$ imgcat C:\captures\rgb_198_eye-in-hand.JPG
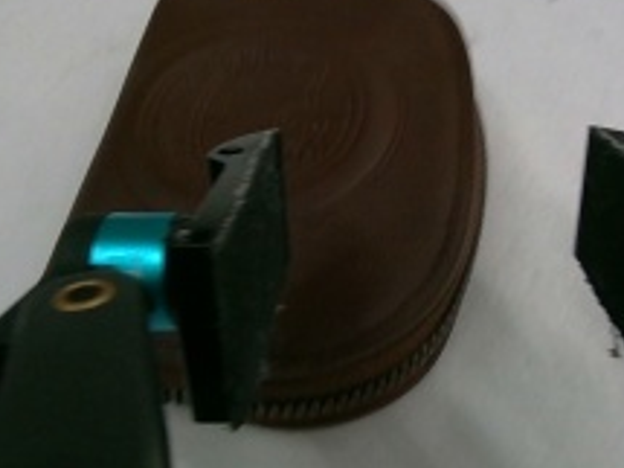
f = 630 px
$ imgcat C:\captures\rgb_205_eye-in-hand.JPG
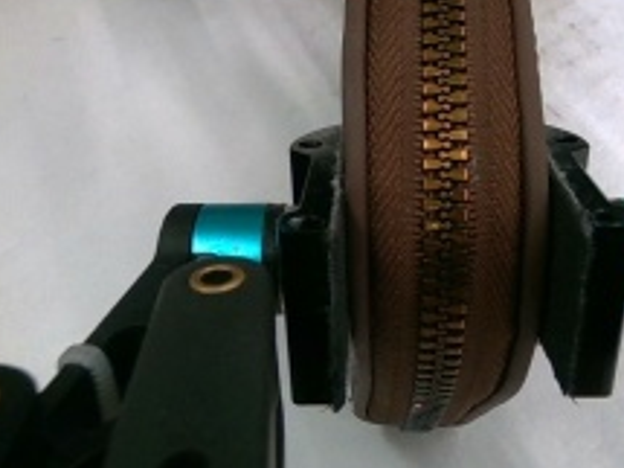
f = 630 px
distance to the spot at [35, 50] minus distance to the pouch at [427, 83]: 15.0 centimetres
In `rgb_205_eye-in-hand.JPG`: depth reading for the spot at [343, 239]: 9.0 centimetres
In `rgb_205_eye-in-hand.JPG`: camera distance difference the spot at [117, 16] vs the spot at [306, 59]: 3.2 centimetres
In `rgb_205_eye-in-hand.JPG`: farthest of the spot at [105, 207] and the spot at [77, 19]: the spot at [77, 19]
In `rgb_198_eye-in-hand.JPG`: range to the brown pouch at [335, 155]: 12.7 centimetres
